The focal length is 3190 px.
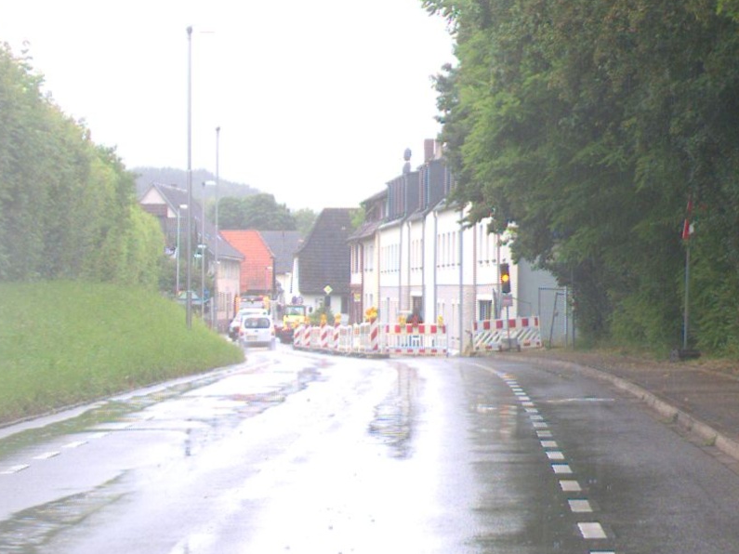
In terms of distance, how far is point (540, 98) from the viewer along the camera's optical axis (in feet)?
179

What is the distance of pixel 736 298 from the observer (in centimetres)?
5625

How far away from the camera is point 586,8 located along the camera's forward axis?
40.7 meters

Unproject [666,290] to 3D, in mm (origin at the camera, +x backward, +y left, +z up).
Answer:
(-72153, -6725, -300)

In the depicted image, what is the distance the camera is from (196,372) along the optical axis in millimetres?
53566

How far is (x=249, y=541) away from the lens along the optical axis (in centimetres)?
1749

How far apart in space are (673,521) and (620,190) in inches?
1528

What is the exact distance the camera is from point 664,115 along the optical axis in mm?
44340

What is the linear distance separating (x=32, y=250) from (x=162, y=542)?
4243 cm

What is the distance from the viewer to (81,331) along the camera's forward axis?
161 ft

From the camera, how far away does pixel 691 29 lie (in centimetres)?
3566

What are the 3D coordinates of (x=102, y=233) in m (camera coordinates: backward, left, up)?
(-74.60, 6.21, 0.99)

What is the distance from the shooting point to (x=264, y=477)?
23.0 metres

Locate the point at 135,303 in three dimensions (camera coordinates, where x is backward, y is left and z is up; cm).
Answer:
(-6171, 451, -50)
